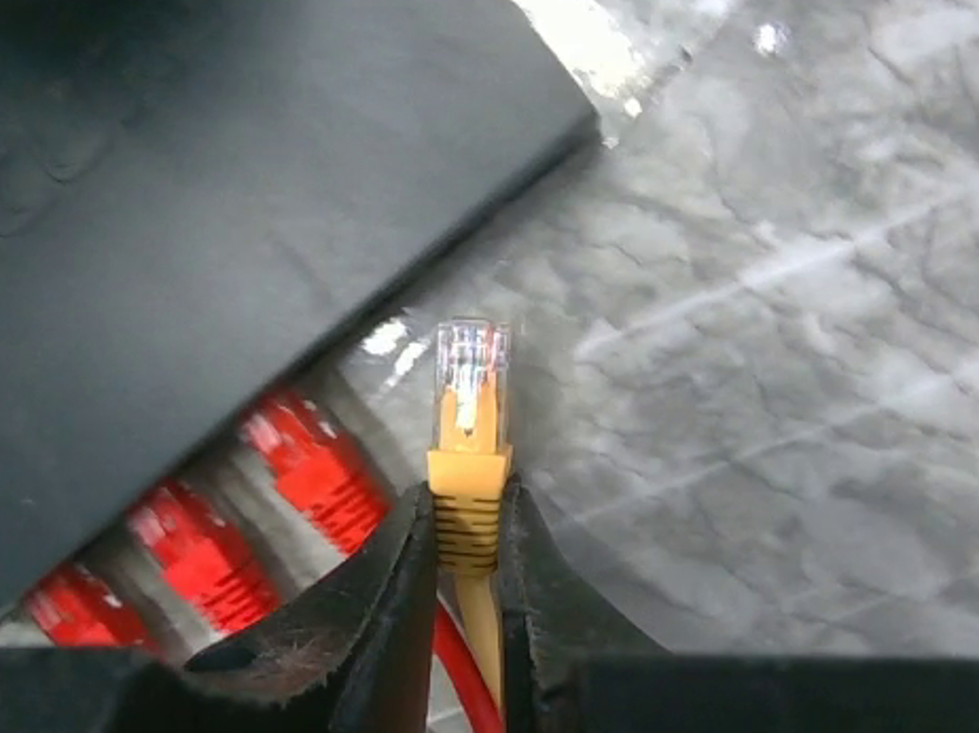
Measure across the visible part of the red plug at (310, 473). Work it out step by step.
Physical size ≈ 1.5 cm
Opposite edges: (285, 499), (348, 436)
Apparent size = √((348 − 285)² + (499 − 436)²) = 89 px
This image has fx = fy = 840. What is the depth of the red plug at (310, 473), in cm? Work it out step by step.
Depth = focal length × physical size ÷ apparent size = 840 × 1.5 ÷ 89 = 14.2 cm
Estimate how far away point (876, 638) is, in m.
0.153
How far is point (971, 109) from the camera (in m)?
0.133
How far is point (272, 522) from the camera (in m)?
0.164
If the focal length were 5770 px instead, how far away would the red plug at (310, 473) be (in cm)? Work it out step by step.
Depth = focal length × physical size ÷ apparent size = 5770 × 1.5 ÷ 89 = 97.2 cm
